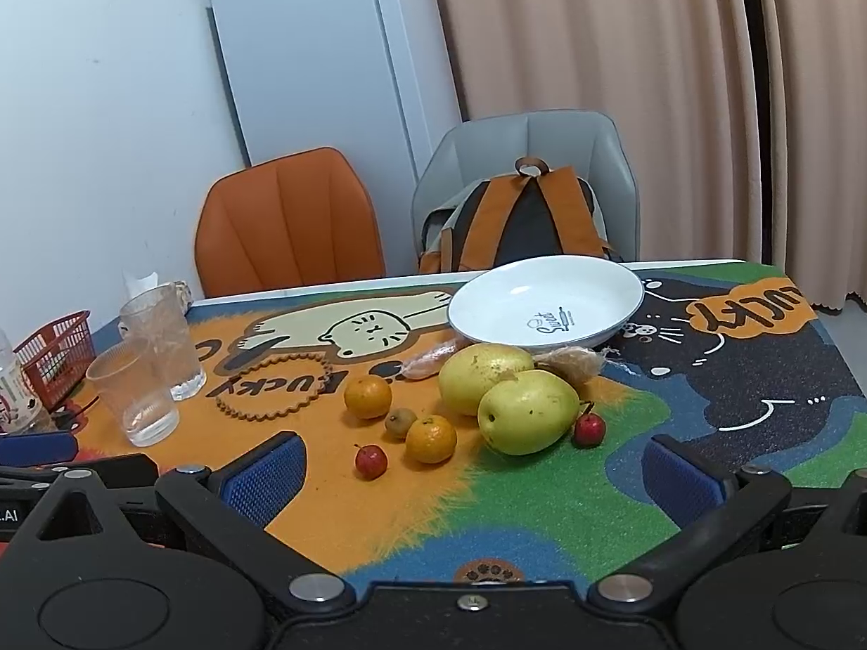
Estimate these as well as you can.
Determine whether the yellow fruit at (431, 441) is narrower than 0.02m. Return a boolean.
Answer: False
Work out how far the small red fruit at (369, 457) is from the camera's viewpoint. Answer in m.
Answer: 0.400m.
For this photo, is the backpack or the yellow fruit at (431, 441) closer to the camera?
Answer: The yellow fruit.
How much is the distance from the backpack at (505, 219) to the white plate at (548, 301)? Answer in m.
Answer: 0.391m.
